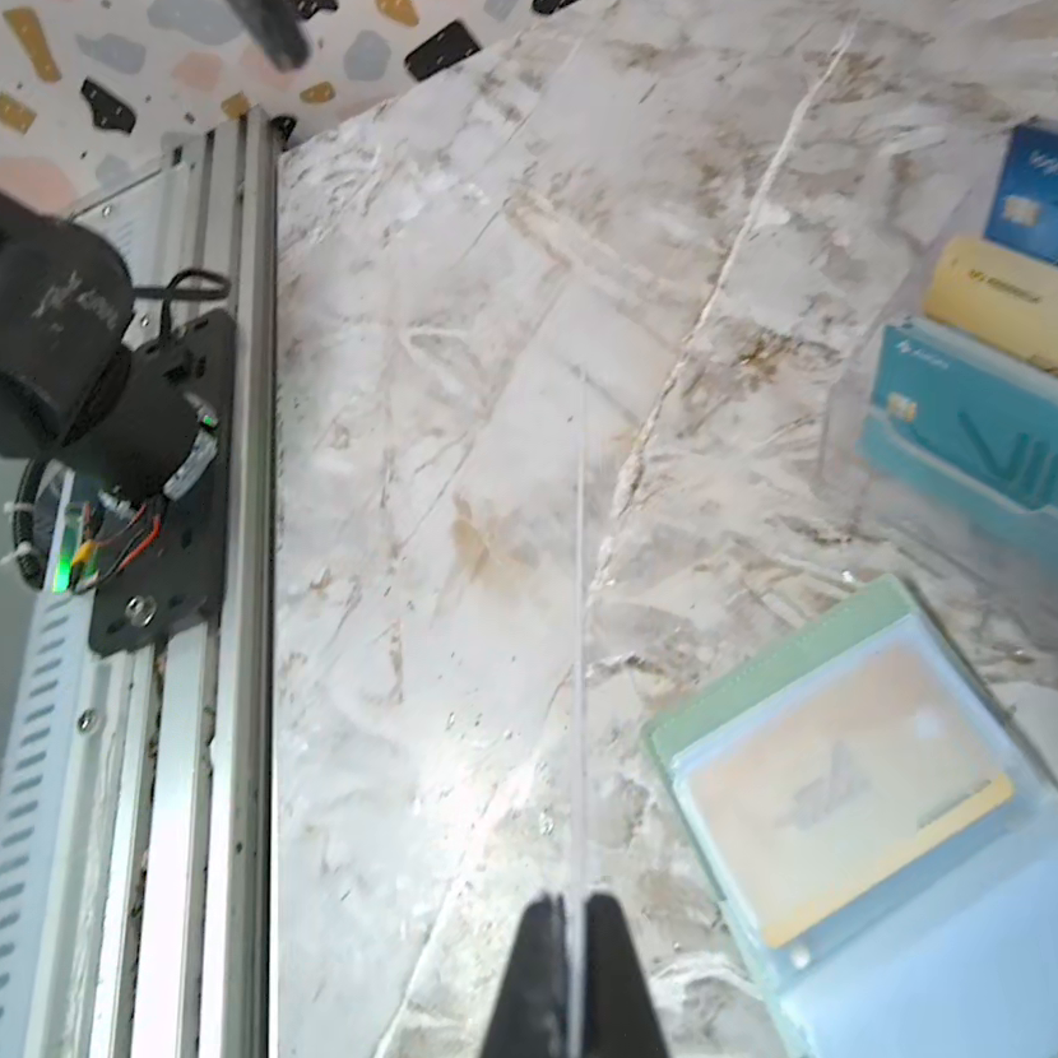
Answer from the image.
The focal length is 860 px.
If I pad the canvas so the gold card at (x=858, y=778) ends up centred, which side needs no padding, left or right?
Left

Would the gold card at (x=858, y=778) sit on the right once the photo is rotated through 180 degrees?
No

